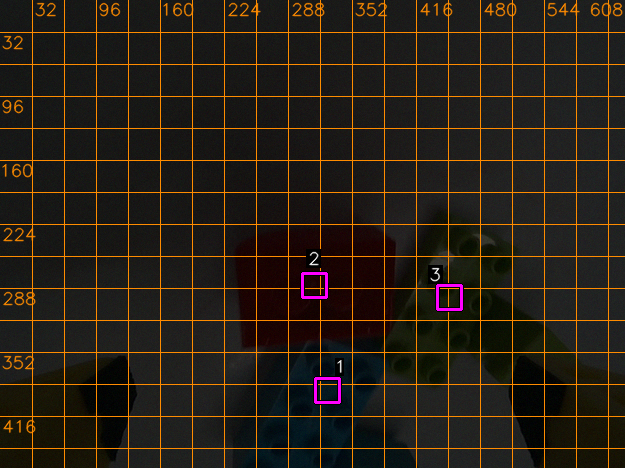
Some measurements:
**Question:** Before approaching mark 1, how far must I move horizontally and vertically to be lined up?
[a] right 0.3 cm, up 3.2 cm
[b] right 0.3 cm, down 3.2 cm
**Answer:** b

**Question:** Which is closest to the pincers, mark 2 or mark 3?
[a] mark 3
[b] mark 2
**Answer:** b

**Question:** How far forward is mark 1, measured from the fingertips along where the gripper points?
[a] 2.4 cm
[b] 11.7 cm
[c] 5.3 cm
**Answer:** a

